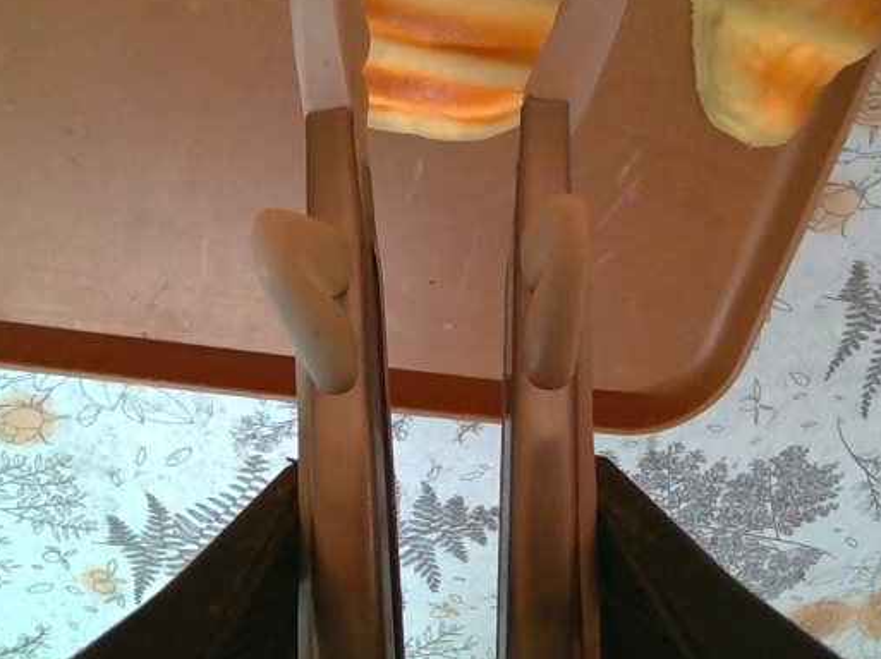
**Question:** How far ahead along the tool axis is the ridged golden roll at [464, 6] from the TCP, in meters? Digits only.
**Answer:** 0.085

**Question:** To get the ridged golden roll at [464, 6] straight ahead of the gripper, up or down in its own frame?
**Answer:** up

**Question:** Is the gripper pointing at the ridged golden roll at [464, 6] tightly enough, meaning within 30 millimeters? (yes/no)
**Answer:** no

